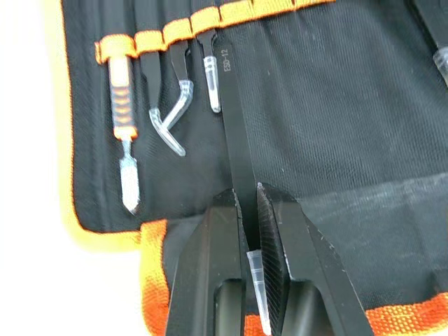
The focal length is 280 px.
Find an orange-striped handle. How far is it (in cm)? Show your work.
Location: (120, 75)
Edges: (118, 56), (126, 139)
Size in the image = √((126 - 118)² + (139 - 56)²) = 83 px
True size ≈ 3.9 cm
Distance = focal length × true size / size in the image = 280 × 3.9 / 83 = 13.2 cm
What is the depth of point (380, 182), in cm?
10.6
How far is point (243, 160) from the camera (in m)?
0.11
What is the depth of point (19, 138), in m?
0.13
